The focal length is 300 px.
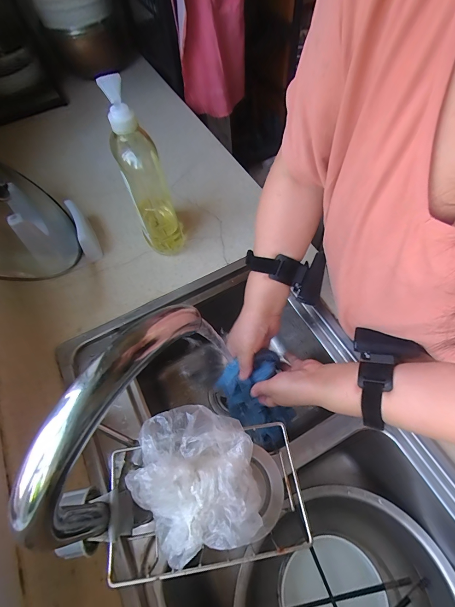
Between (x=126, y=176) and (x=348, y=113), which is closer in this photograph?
(x=348, y=113)

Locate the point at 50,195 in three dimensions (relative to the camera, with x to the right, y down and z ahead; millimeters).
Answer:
(-370, -226, 637)

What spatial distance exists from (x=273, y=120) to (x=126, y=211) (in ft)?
3.04

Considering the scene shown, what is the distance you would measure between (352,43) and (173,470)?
355 mm

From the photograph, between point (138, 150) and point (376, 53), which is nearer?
point (376, 53)

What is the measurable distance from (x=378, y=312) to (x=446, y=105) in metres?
0.19

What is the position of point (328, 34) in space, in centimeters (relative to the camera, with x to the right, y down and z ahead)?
(7.8, -20.6, 23.3)

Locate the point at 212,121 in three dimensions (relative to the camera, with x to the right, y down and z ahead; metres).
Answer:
(-0.053, -0.669, 1.121)

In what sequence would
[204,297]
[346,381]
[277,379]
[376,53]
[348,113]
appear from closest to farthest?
[376,53], [348,113], [346,381], [277,379], [204,297]

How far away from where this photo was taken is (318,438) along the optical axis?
43.0 centimetres

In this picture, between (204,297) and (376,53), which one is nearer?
(376,53)

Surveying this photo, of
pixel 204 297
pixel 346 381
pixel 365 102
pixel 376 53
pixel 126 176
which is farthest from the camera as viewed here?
pixel 204 297

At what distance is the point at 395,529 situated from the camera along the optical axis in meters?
0.53

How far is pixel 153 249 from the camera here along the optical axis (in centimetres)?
60.0

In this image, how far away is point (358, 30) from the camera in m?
0.21

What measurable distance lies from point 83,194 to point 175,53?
52.5 centimetres

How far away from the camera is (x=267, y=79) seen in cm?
111.1

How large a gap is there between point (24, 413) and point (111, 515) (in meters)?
0.23

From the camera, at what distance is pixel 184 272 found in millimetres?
568

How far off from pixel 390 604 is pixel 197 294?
537mm

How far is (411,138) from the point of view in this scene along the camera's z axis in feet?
0.70

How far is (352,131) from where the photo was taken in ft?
0.86

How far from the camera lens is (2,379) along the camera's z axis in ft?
1.40
